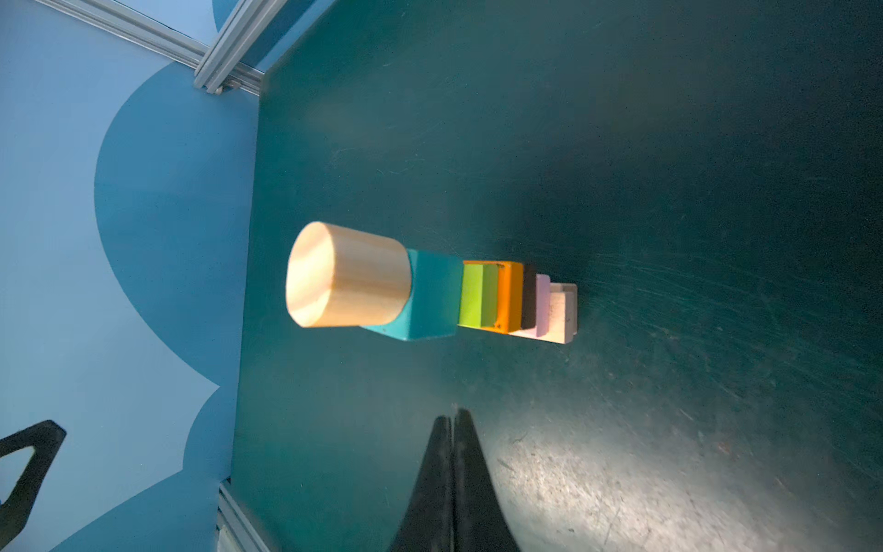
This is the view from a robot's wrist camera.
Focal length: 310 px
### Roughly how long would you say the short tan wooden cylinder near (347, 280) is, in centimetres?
4.1

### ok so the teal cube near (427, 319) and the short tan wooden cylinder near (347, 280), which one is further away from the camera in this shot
teal cube

